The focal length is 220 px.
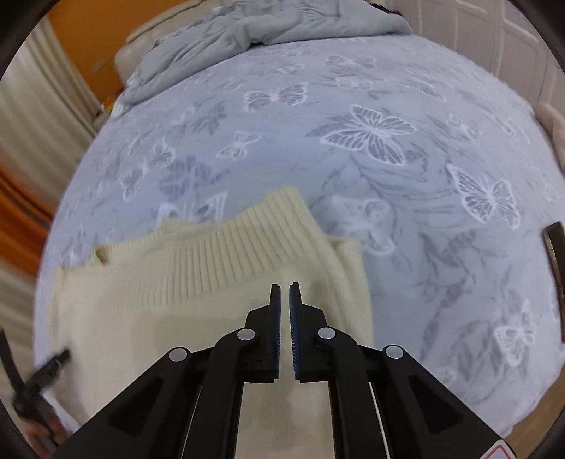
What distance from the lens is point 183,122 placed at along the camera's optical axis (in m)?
0.400

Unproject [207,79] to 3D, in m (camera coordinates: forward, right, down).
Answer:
(0.551, -0.253, -0.522)

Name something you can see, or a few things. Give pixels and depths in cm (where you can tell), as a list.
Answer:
- rumpled grey quilt (230, 39)
- ribbed band (247, 240)
- sweater (159, 318): 16.8 cm

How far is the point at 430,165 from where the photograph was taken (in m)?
0.208

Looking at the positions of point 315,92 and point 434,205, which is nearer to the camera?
point 434,205

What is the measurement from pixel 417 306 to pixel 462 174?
0.178 m

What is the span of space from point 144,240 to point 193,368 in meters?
0.231

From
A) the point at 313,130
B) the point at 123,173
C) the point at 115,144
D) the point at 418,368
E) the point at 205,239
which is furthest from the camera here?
the point at 115,144

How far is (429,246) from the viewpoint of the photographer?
0.555 feet

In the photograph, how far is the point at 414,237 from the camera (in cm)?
17.7

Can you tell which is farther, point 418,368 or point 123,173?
point 123,173

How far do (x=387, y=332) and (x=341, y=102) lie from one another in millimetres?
330

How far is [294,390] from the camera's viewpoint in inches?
5.11

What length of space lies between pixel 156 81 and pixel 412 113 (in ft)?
3.082

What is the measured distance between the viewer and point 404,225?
0.184 meters

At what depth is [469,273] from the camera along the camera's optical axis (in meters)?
0.146

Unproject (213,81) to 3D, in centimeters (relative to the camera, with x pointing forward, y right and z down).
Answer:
(51.5, -21.5, -47.4)

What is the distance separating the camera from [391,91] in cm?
29.9
